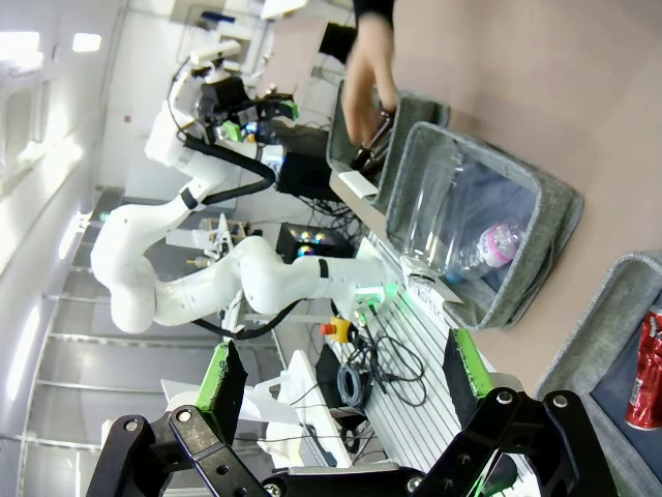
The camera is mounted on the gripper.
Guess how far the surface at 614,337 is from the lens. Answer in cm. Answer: 34.2 centimetres
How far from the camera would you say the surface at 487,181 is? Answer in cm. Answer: 56.6 centimetres
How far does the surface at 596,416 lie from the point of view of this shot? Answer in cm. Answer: 35.1 centimetres
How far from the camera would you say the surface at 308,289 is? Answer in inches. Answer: 38.3 inches
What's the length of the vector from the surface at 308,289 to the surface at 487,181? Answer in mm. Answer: 552 millimetres
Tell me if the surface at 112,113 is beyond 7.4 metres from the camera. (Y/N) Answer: N
